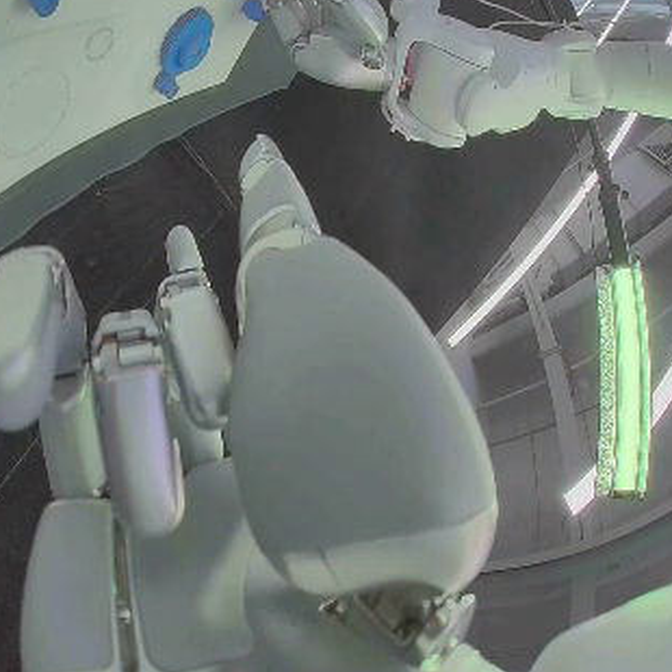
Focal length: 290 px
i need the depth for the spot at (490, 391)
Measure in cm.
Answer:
It's 251.9cm away.
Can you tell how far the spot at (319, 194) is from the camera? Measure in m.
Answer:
Somewhere near 1.000m.
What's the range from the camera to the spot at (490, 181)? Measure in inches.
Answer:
That's 41.6in.
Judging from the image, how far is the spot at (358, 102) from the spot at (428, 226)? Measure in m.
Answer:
Estimated: 0.461m.
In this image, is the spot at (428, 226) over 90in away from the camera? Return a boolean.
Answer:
false
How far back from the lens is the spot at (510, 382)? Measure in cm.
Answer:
It's 245.8cm away.
